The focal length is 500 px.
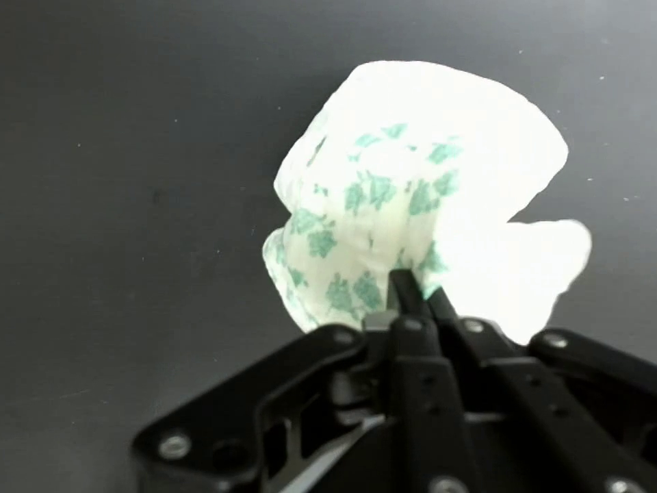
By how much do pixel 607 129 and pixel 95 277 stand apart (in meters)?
0.35

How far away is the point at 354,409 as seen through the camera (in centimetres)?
12.3

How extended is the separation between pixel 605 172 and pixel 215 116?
0.24m

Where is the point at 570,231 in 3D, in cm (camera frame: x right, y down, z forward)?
(14.9, -0.9, 31.2)

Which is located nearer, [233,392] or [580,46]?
[233,392]

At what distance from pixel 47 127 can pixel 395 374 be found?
313 millimetres

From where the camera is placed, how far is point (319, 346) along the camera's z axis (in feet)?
0.38

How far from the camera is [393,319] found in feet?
0.43

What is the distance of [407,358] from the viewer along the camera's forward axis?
10.6cm

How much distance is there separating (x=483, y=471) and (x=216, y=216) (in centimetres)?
27.7

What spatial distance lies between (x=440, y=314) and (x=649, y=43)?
0.24 meters

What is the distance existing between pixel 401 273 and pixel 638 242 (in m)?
0.23

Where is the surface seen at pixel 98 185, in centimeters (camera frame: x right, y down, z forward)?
(-15.4, -4.1, 33.4)

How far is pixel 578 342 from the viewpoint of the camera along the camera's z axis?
119 millimetres

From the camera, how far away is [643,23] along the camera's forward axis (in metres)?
0.27

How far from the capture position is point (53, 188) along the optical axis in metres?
0.34

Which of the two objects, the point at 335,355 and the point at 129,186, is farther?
the point at 129,186

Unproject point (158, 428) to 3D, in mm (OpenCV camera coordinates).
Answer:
(-30, 32, 88)

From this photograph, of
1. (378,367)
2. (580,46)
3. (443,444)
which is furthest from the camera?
(580,46)

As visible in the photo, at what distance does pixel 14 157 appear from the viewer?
0.33 m

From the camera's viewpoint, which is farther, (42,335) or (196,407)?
(42,335)

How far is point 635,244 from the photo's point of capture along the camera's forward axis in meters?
0.32

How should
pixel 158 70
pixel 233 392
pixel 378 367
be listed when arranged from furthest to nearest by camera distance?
pixel 158 70 > pixel 378 367 > pixel 233 392
